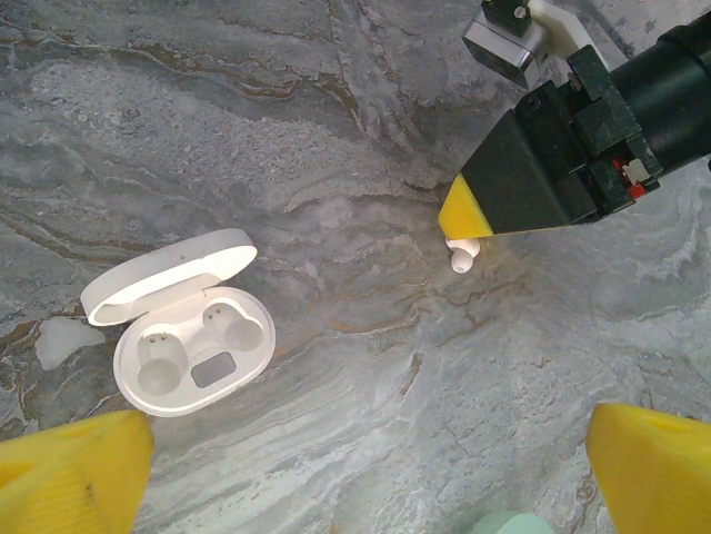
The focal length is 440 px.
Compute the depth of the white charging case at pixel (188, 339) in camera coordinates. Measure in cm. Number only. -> 16.3
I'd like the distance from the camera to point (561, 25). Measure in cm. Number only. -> 20.4
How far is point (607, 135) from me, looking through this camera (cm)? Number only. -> 17.4
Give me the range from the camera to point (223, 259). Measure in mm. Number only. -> 153
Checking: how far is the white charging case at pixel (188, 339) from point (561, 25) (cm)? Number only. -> 21.7
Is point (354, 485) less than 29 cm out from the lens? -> Yes
